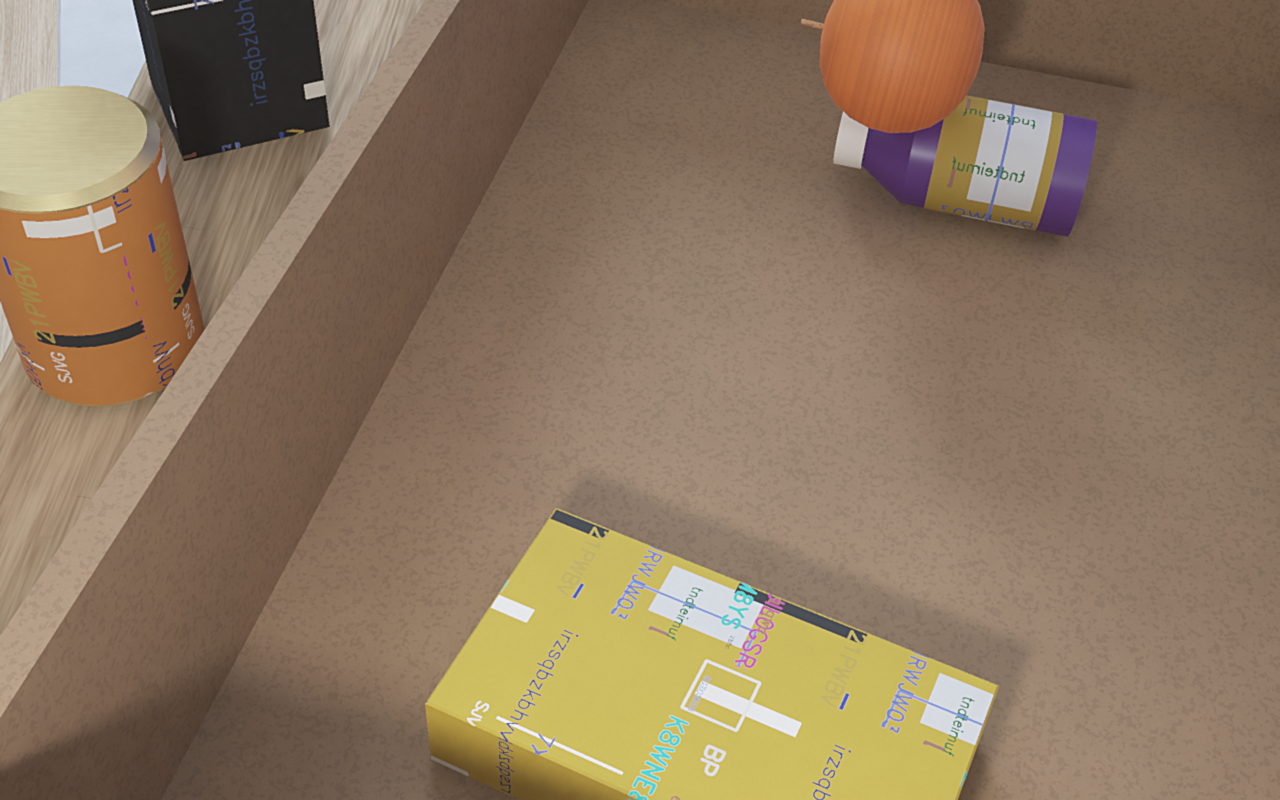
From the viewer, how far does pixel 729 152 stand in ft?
2.483

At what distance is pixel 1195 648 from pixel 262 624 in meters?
0.340

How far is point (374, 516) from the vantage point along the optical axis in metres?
0.594

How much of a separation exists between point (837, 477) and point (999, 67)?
0.307m

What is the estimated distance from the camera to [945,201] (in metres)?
0.707

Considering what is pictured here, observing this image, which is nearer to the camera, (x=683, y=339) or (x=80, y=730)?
(x=80, y=730)

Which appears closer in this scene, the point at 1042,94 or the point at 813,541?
the point at 813,541

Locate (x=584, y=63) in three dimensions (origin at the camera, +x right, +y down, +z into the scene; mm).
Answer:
(-29, -174, 802)

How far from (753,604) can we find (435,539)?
131 mm

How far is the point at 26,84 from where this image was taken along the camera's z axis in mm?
2288

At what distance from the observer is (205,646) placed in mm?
518

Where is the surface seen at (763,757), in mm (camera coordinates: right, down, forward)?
(39, 113, 488)

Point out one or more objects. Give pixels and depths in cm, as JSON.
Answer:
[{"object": "bottle", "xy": [982, 163], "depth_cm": 69.1}]

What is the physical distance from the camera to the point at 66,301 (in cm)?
58.2

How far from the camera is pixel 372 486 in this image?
1.981 ft

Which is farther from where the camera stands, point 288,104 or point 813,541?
point 288,104

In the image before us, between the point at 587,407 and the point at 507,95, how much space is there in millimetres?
177

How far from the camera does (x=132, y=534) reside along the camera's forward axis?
446mm
